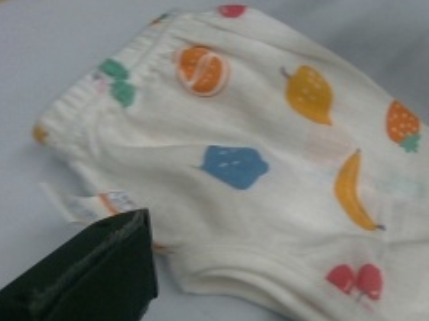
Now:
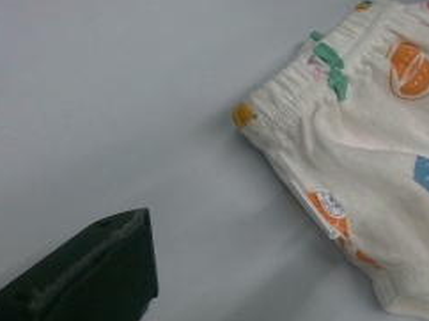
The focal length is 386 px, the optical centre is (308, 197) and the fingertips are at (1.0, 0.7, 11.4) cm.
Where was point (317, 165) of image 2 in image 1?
[109, 169]
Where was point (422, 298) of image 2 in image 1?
[204, 274]
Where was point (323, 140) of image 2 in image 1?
[105, 145]
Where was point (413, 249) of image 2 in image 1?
[196, 230]
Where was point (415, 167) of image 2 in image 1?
[205, 156]
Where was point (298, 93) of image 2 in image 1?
[82, 106]
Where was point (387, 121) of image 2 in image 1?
[177, 119]
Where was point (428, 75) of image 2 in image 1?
[217, 71]
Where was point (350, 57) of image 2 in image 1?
[136, 67]
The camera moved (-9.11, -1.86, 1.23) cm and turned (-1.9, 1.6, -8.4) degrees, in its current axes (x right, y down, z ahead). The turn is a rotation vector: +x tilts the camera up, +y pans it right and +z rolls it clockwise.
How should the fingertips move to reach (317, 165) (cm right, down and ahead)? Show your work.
Same point in image 1: (109, 169)
Lens distortion: small
Without the rotation = (109, 169) rotated by (1.9, -1.6, 8.4) degrees = (102, 125)
Shift in x = 102 − 317 = -215 px
Pixels from centre = 102 − 308 = -206 px
Depth = (focal length × move right − pixels from centre × move ahead) ÷ shift = (386 × (-9.11) − (-206) × 1.23) ÷ (-215) = (-3516.46 − (-253.38)) ÷ (-215) = -3263.08 ÷ (-215) = 15.2 cm
Right of the camera = (x − centre x) × depth ÷ focal length = (317 − 308) × 15.2 ÷ 386 = 0.4 cm
Down from the camera = (y − centre y) × depth ÷ focal length = (165 − 197) × 15.2 ÷ 386 = -1.3 cm
Offset = (right, down, depth) − fingertips = (0.4, -1.3, 15.2) − (1.0, 0.7, 11.4) = (-0.6, -2.0, 3.8) cm
Is that point where the fingertips would close? no
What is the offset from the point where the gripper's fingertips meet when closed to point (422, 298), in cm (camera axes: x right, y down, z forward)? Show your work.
Same point in image 1: (204, 274)
Lens distortion: small
Without the rotation = (204, 274) rotated by (1.9, -1.6, 8.4) degrees = (184, 245)
Shift in x = 184 − 422 = -238 px
Pixels from centre = 184 − 308 = -124 px
Depth = (focal length × move right − pixels from centre × move ahead) ÷ shift = (386 × (-9.11) − (-124) × 1.23) ÷ (-238) = (-3516.46 − (-152.52)) ÷ (-238) = -3363.94 ÷ (-238) = 14.1 cm
Right of the camera = (x − centre x) × depth ÷ focal length = (422 − 308) × 14.1 ÷ 386 = 4.2 cm
Down from the camera = (y − centre y) × depth ÷ focal length = (298 − 197) × 14.1 ÷ 386 = 3.7 cm
Offset = (right, down, depth) − fingertips = (4.2, 3.7, 14.1) − (1.0, 0.7, 11.4) = (3.2, 3.0, 2.7) cm
Is that point where the fingertips would close? no
